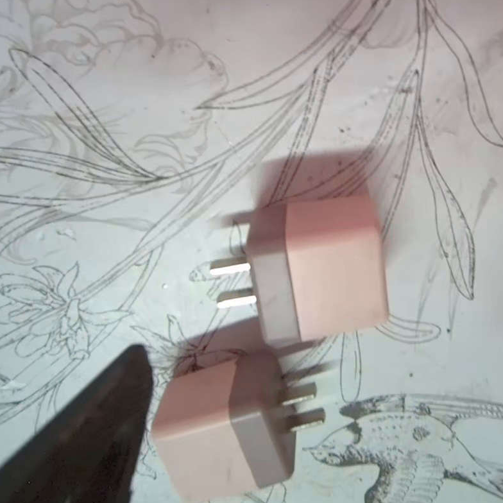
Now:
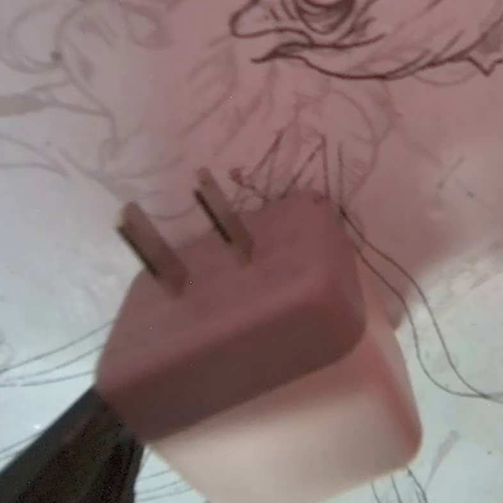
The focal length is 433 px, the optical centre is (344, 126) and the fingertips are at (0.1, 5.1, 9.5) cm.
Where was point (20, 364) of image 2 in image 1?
[229, 92]
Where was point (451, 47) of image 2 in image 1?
out of view
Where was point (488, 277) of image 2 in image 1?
out of view
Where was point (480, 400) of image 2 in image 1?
out of view
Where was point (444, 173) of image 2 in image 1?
out of view
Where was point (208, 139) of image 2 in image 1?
out of view
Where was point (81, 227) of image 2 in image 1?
out of view
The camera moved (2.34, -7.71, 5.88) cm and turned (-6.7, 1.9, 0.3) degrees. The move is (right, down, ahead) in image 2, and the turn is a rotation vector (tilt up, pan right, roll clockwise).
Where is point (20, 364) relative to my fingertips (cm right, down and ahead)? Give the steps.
In image 1: (229, 92)
Lens distortion: small
With the camera's turn undone = (229, 92) rotated by (6.7, -1.9, -0.3) degrees = (211, 40)
Disparity in y = 40 - 364 = -324 px
Pixels from centre = 40 - 126 = -86 px
Depth = (focal length · move down - pixels from centre · move ahead) / disparity = (433 · (-7.71) - (-86) · 5.88) / (-324) = (-3338.43 - (-505.68)) / (-324) = -2832.75 / (-324) = 8.7 cm
Right of the camera ≈ -6.5 cm
Down from the camera ≈ 4.5 cm
Offset = (right, down, depth) - fingertips = (-6.5, 4.5, 8.7) - (0.1, 5.1, 9.5) = (-6.6, -0.6, -0.8) cm
If I closed now, would that point be between the fingertips? no
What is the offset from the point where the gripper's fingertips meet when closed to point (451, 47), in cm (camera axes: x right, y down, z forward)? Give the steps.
In image 1: out of view, so can't triangulate
Depth ≈ 7.7 cm
Right of the camera = (x - centre x) · depth / focal length = (451 - 344) · 7.7 / 433 = 1.9 cm
Down from the camera = (y - centre y) · depth / focal length = (47 - 126) · 7.7 / 433 = -1.4 cm
Offset = (right, down, depth) - fingertips = (1.9, -1.4, 7.7) - (0.1, 5.1, 9.5) = (1.8, -6.5, -1.8) cm
If I closed now, would that point be between the fingertips? no
